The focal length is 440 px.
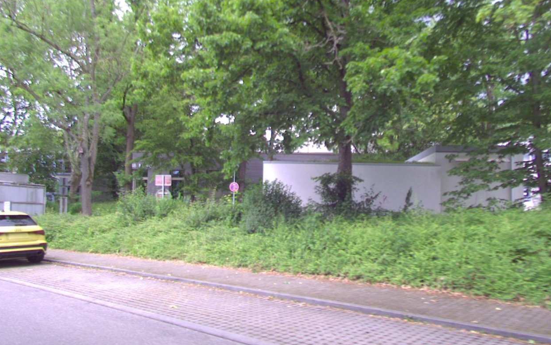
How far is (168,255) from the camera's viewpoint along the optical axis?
12061 millimetres

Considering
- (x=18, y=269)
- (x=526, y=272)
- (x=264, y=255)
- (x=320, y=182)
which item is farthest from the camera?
(x=320, y=182)

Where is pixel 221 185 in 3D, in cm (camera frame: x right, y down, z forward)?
(-407, 94, 3334)

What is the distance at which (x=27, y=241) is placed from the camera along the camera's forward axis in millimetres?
11400

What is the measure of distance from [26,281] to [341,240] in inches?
253

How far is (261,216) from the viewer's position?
1215 cm

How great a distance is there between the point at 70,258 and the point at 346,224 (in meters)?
8.07

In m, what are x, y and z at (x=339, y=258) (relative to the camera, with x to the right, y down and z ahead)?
(1.31, 1.69, 8.82)

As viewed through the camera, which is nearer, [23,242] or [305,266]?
[305,266]

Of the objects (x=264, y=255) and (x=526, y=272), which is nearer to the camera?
(x=526, y=272)

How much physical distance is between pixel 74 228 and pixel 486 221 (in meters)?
13.8

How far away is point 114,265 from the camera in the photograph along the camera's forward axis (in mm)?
10835

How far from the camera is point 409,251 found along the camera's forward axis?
8.25 meters

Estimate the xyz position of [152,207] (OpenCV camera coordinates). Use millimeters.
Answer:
(-4224, 1178, 15246)

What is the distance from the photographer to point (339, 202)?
13667 millimetres

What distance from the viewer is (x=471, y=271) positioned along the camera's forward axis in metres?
7.17

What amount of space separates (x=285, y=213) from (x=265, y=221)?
4.24ft

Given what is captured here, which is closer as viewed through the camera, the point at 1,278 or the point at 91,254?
the point at 1,278

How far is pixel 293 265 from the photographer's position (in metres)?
9.25

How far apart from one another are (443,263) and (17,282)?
815 centimetres

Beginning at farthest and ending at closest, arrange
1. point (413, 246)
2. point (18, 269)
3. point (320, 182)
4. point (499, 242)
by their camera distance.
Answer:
point (320, 182), point (18, 269), point (413, 246), point (499, 242)

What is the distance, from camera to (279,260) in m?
9.84

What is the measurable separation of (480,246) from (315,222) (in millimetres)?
3584
